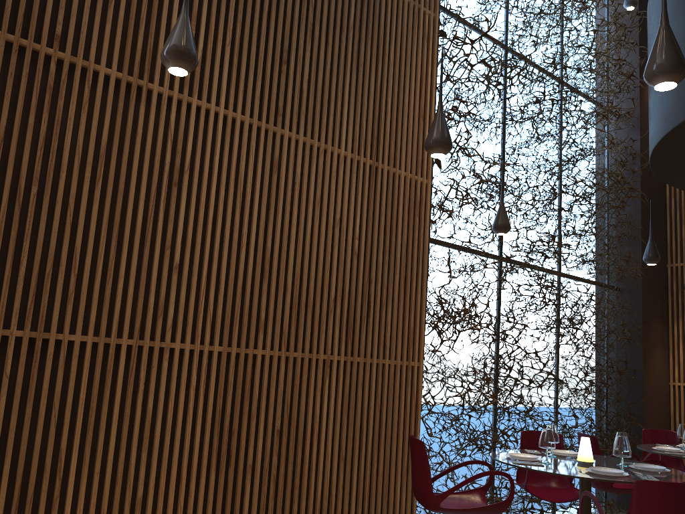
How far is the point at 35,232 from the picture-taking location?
394 cm

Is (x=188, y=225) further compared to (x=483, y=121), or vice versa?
(x=483, y=121)

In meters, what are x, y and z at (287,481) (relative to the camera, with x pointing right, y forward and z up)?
(-0.46, 4.95, -1.74)

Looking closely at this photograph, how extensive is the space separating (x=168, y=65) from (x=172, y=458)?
2.78 m

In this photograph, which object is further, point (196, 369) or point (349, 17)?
point (349, 17)

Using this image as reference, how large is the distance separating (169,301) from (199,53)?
1996 mm

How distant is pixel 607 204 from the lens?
9415 millimetres

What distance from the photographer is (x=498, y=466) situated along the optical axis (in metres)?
7.35

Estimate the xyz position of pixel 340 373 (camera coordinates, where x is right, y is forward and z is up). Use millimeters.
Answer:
(-15, 5361, -911)

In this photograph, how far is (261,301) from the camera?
16.2ft

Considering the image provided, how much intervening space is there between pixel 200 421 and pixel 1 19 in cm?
310

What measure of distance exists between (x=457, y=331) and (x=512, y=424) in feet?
6.40

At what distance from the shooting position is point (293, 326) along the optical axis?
5083 mm

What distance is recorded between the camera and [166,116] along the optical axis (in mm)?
4581

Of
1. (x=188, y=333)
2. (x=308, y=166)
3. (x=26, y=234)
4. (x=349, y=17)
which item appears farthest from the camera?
(x=349, y=17)

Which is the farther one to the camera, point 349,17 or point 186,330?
point 349,17

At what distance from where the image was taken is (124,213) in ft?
14.2

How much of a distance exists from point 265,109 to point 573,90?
565cm

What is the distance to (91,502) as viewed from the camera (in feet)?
13.0

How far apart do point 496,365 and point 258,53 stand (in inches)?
182

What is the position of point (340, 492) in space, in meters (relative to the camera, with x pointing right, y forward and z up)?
(-0.01, 5.26, -1.95)

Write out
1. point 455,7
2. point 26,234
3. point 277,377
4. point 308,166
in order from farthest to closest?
point 455,7 → point 308,166 → point 277,377 → point 26,234

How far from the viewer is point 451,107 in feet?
24.1
